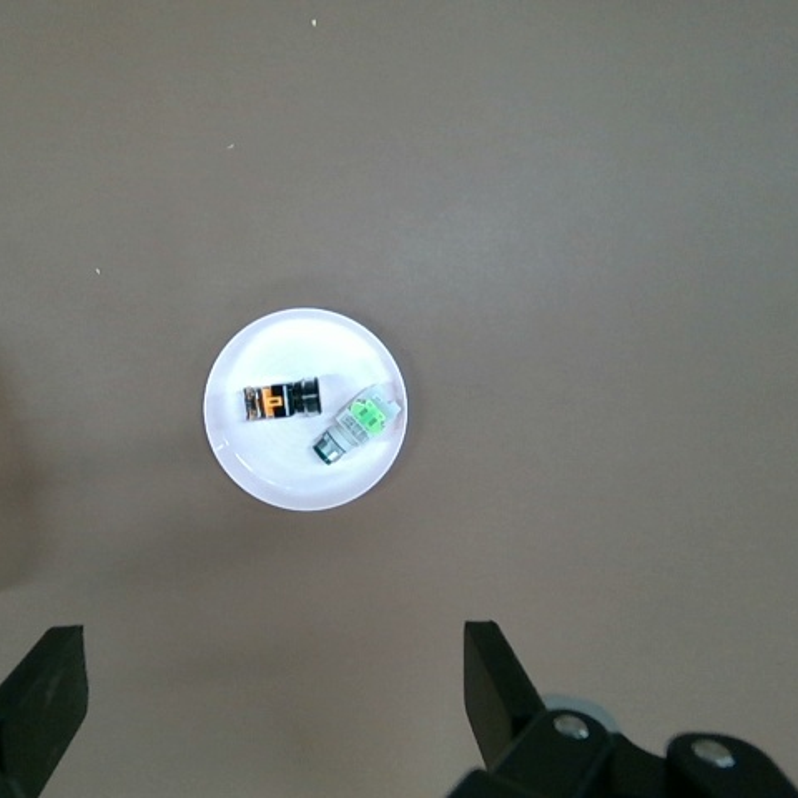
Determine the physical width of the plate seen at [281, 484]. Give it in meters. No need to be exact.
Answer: 0.19 metres
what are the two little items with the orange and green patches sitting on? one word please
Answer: plate
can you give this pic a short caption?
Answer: two small parts awaiting the gripper
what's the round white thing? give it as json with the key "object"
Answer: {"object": "plate"}
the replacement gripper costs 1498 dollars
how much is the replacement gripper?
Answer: the replacement gripper costs 1498 dollars.
